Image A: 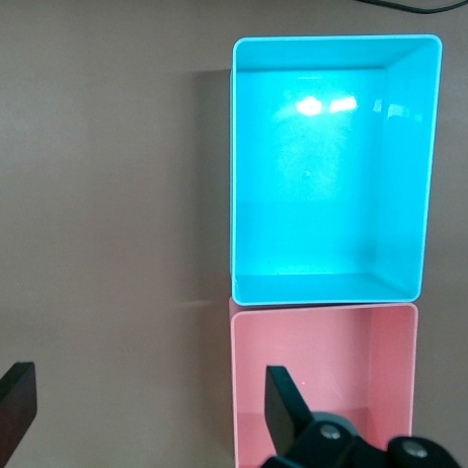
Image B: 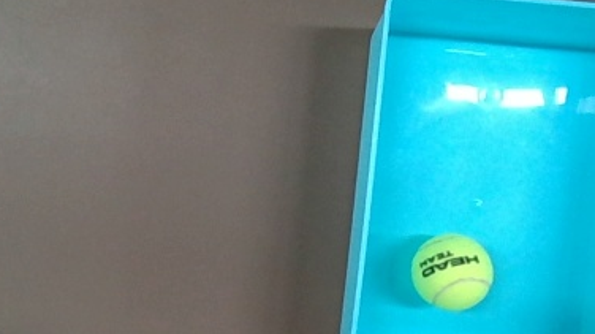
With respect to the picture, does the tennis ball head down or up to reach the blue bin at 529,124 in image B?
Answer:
Up.
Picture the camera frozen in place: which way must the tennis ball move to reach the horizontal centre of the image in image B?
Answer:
Left.
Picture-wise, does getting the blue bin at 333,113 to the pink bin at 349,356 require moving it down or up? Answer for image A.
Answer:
Down.
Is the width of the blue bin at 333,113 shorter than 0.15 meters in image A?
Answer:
No.
